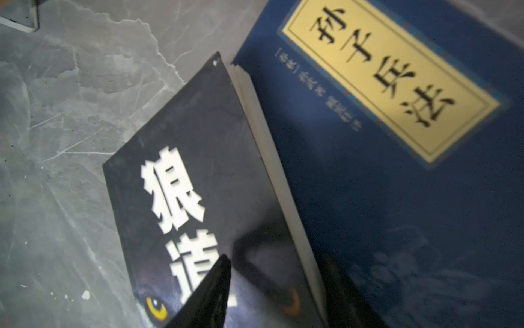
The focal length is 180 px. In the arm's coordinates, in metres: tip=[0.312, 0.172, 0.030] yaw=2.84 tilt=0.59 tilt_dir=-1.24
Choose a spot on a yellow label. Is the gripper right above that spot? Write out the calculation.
Yellow label: at (412, 89)
Where the gripper would land: (271, 263)
Offset right in the picture ≈ 0.063 m
Offset up in the picture ≈ 0.078 m
Picture right, in the arm's axes = (cos(yaw), sin(yaw)) = (cos(2.84), sin(2.84)) = (-0.955, 0.297)
Picture up, in the arm's axes = (-sin(yaw), cos(yaw)) = (-0.297, -0.955)
Move = offset right × picture right + offset up × picture up = 0.063 × (-0.955, 0.297) + 0.078 × (-0.297, -0.955) = (-0.083, -0.056) m
Target = tip + move = (0.312, 0.172) + (-0.083, -0.056) = (0.229, 0.116) m
Distance to move = √((-0.083)² + (-0.056)²) = 0.100 m
Lined up (within 0.02 m)? 0.100 ≥ 0.02, so no
